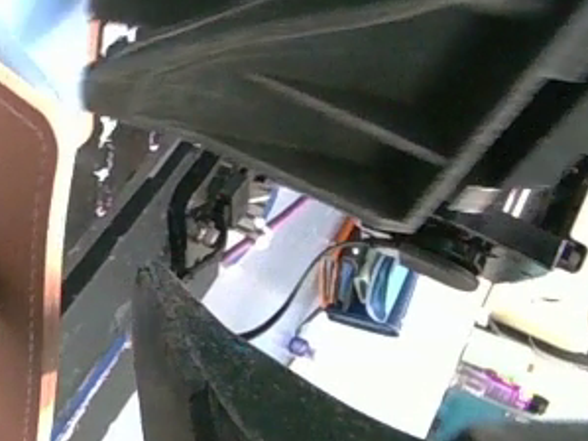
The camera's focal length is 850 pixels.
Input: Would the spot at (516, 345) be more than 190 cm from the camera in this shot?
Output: Yes
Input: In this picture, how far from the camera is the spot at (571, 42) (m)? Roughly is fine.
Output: Depth: 0.17 m.
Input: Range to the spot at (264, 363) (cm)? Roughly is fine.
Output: Close to 10 cm.
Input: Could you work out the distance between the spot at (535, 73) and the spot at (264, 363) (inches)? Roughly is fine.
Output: About 4 in.
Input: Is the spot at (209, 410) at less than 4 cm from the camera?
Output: No
